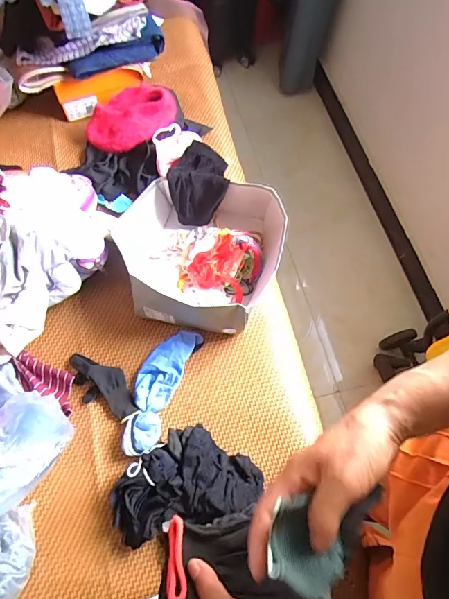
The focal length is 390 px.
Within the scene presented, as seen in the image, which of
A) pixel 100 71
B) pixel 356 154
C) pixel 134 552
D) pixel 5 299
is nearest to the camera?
pixel 134 552

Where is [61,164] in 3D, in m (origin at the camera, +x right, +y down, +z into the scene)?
(-0.417, -0.345, 1.004)

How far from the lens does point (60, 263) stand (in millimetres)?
743

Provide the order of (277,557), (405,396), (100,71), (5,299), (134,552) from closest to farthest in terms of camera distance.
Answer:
(277,557) < (405,396) < (134,552) < (5,299) < (100,71)

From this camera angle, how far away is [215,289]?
31.92 inches

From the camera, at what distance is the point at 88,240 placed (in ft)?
2.553

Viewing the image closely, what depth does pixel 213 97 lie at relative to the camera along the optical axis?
3.637ft

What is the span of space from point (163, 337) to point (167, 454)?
0.220 metres

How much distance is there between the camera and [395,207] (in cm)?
153.7

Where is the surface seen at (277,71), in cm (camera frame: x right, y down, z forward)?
(28.3, -121.6, 209.8)

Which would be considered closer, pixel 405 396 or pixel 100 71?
pixel 405 396

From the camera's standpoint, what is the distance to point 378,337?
1424mm

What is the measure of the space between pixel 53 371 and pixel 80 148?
602mm

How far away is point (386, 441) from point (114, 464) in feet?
1.772

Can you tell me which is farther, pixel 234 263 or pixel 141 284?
pixel 234 263

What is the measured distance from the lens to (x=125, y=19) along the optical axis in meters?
0.950

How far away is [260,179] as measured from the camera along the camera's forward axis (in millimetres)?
1858

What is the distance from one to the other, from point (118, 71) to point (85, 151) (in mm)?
221

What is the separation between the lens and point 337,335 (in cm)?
140.6

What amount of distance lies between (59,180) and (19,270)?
245 millimetres

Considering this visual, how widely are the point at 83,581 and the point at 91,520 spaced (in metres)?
0.083

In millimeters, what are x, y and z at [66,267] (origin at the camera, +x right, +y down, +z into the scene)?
(-301, -61, 749)
